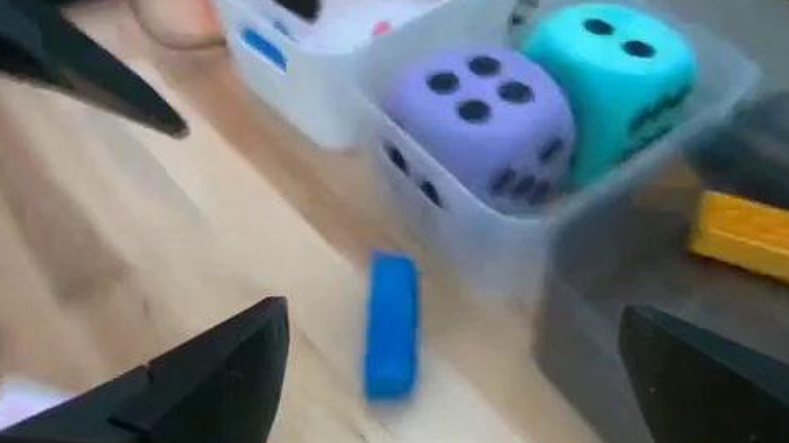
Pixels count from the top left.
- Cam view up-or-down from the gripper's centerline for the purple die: Up
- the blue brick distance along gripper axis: 0.121m
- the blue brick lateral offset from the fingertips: Left: 0.018m
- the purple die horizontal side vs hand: Right
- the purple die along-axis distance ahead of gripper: 0.158m
